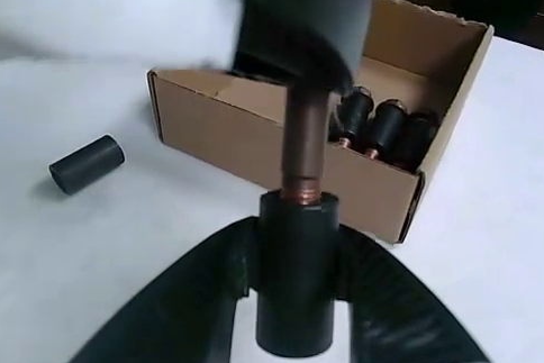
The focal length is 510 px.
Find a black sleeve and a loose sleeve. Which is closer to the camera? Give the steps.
Black sleeve: pixel (296, 301), depth ≈ 12.5 cm
Loose sleeve: pixel (88, 163), depth ≈ 26.9 cm
Comparison: 12.5 < 26.9
Answer: black sleeve
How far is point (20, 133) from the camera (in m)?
0.298
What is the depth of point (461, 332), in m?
0.091
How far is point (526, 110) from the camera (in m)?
0.359
